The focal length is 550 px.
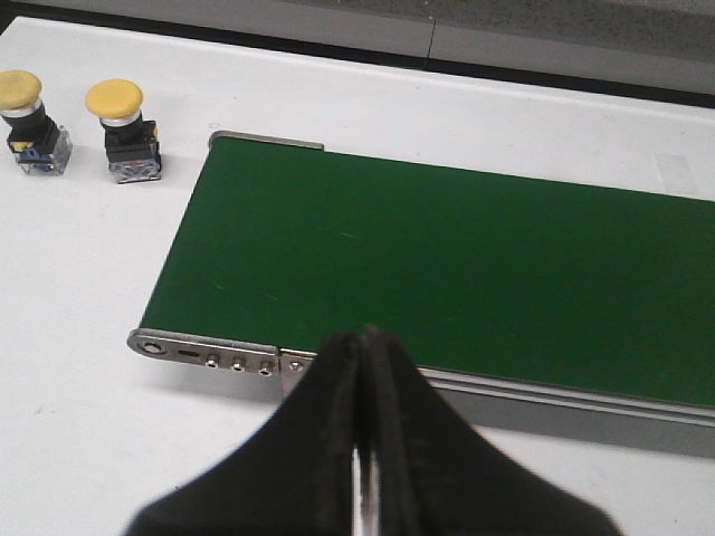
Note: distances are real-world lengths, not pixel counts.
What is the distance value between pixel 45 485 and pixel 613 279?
0.35m

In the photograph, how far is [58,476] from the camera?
1.016ft

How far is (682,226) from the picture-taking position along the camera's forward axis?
36.3cm

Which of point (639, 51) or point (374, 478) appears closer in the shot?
point (374, 478)

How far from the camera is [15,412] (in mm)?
328

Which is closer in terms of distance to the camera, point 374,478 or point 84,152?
point 374,478

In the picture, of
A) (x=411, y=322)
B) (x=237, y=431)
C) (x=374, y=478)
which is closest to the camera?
(x=374, y=478)

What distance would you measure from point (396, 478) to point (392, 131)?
0.45 metres

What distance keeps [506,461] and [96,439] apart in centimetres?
32.2

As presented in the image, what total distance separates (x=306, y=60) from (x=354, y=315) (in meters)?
0.33

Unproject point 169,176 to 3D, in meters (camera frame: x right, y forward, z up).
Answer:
(-0.154, 0.448, 0.054)

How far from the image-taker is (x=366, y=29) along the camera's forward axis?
20.78 inches

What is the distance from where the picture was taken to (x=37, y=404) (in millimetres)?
332

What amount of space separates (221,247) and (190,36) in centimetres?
32.2

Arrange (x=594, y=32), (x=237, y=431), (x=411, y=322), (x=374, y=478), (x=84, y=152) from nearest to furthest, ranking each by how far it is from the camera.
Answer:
(x=374, y=478) → (x=411, y=322) → (x=237, y=431) → (x=84, y=152) → (x=594, y=32)

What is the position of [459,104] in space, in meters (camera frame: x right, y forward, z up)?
(0.097, 0.526, 0.133)

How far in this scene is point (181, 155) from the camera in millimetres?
462

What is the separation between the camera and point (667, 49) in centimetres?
49.9

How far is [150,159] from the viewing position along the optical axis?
425mm

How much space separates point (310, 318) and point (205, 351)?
0.06 meters

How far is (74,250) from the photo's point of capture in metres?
0.40

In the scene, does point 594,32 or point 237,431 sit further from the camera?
point 594,32

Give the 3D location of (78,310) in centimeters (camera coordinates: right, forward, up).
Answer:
(-18.8, 37.0, -4.6)
